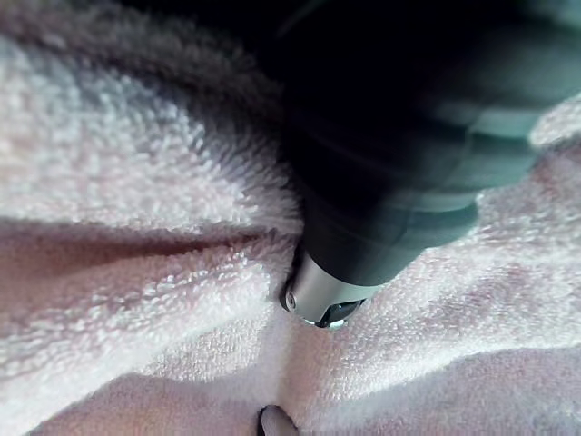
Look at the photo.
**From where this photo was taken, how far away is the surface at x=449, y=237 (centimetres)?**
Looks like 7.2 centimetres.

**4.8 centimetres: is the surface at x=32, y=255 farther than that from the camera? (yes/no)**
Yes.

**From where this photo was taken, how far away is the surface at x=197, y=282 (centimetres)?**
7.0 centimetres or so.

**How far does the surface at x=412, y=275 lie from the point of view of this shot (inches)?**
Depth: 3.7 inches.

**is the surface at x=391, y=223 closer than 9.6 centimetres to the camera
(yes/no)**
Yes.

